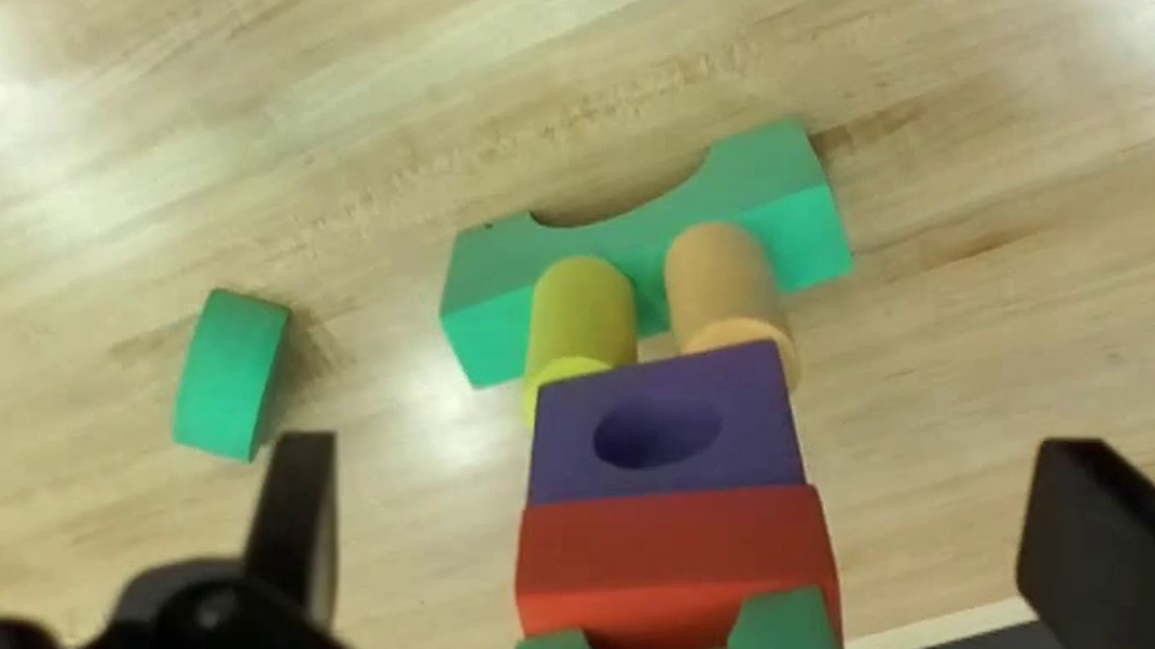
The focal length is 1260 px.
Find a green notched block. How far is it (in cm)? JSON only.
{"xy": [762, 188], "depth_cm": 46.6}
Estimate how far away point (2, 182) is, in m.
0.56
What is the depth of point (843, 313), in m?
0.56
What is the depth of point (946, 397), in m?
0.57
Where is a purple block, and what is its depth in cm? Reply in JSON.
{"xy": [678, 424], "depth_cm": 37.7}
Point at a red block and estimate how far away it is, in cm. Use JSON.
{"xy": [638, 570], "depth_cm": 31.0}
